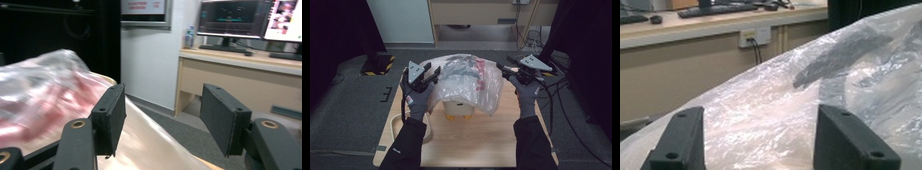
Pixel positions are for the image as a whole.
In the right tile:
> Work out whether the surface at (840,15) or the surface at (788,6) is the more distant one.
surface at (788,6)
> camera to the surface at (632,13) longer than camera to the surface at (671,47)? True or false?
True.
> Can you tell how far the surface at (866,135) is from the camera in feet?
0.3
> how far away is the surface at (710,62) from the camera in this shot
Use feet.
5.0
> In this picture, how far from the camera is the surface at (699,85) in feet?
5.0
